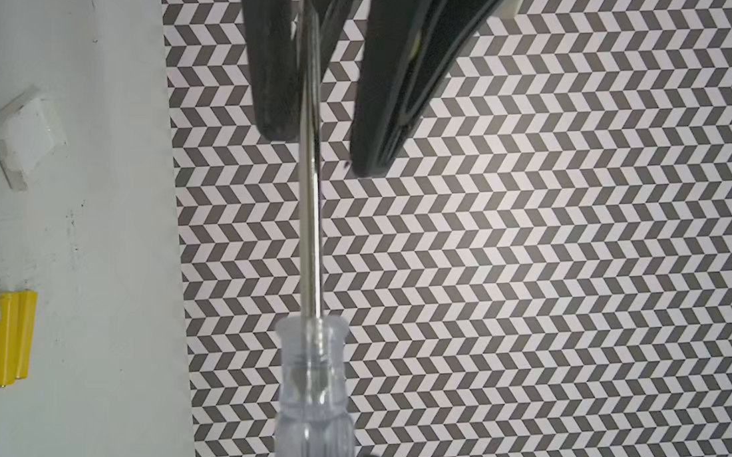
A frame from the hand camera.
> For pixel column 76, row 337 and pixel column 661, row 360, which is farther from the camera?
pixel column 661, row 360
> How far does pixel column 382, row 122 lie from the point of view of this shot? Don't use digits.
nine centimetres
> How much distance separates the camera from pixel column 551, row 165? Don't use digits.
sixty-seven centimetres
